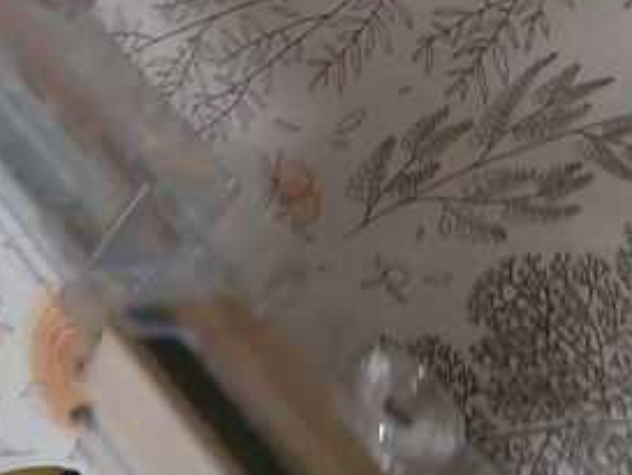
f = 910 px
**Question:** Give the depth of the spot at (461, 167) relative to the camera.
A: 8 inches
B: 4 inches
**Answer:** A

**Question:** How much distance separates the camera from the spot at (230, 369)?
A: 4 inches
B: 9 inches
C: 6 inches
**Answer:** C

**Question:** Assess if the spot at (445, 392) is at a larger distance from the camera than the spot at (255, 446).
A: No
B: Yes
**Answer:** B

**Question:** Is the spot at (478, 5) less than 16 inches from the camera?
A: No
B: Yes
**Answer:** B

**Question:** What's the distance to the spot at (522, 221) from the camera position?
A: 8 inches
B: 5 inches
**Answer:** A

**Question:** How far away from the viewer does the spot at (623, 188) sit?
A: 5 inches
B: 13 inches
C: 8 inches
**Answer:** C

